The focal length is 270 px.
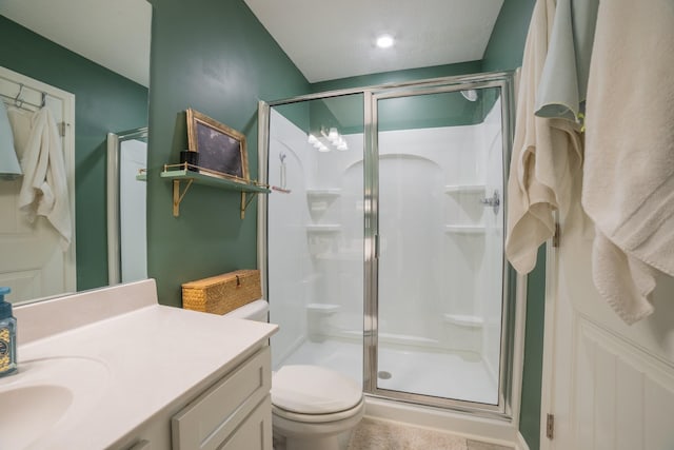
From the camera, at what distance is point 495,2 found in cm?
168

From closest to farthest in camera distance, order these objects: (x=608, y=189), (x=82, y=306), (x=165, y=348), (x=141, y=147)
(x=608, y=189), (x=165, y=348), (x=82, y=306), (x=141, y=147)

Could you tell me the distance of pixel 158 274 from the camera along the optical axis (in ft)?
3.71

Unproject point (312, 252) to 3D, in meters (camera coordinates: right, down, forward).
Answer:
(-0.23, 0.25, 2.47)

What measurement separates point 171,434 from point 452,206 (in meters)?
2.16

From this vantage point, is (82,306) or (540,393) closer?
(82,306)

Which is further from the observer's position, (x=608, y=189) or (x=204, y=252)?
(x=204, y=252)

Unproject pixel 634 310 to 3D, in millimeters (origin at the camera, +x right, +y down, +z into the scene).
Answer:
(598, 172, 545)

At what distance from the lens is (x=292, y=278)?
2.26 m

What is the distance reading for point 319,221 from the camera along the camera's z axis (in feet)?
8.02

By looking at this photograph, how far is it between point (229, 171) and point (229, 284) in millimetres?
609

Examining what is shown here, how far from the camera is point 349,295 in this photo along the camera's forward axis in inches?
93.7

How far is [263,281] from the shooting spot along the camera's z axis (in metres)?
1.87

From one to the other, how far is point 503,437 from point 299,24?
109 inches

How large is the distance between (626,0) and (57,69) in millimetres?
1372

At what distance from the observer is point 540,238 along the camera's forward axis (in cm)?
100

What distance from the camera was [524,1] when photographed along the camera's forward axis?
1335 mm

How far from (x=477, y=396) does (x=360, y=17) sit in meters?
2.50

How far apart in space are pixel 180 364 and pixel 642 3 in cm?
115

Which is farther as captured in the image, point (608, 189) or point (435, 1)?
point (435, 1)

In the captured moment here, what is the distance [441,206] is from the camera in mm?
2223

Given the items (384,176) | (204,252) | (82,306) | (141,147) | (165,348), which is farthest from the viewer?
(384,176)

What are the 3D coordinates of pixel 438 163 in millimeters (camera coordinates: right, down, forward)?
(844, -507, 2250)
